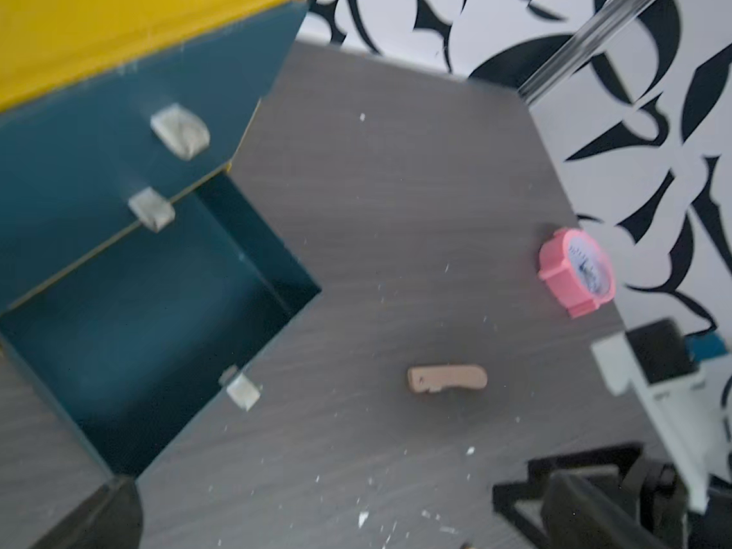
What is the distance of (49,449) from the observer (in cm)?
26.9

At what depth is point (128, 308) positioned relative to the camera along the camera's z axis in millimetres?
321

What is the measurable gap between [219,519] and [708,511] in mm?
292

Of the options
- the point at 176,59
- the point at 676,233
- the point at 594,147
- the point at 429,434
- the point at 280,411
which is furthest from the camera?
the point at 594,147

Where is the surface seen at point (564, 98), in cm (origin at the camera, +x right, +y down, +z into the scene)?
(35.7, -30.1, 80.4)

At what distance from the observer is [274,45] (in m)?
0.225

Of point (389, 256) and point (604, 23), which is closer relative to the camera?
point (389, 256)

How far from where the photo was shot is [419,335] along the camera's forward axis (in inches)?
18.47

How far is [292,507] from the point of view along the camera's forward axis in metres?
0.338

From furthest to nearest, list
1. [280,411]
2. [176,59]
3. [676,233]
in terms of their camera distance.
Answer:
[676,233] → [280,411] → [176,59]

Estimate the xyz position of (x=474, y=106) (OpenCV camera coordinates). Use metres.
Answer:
(0.175, -0.260, 0.719)

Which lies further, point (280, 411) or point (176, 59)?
point (280, 411)

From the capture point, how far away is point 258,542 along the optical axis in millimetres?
316

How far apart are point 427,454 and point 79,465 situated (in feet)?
0.951

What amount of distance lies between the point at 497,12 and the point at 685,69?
0.285 metres

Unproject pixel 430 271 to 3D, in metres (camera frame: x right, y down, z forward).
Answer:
(0.074, -0.004, 0.515)

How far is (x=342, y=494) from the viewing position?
36.2 centimetres

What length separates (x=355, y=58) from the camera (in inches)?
23.58

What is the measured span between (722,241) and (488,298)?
1.206 ft

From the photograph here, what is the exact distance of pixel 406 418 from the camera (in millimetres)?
422

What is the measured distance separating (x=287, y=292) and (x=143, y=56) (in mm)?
244

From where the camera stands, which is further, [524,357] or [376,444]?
[524,357]

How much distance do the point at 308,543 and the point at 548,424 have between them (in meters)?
0.315
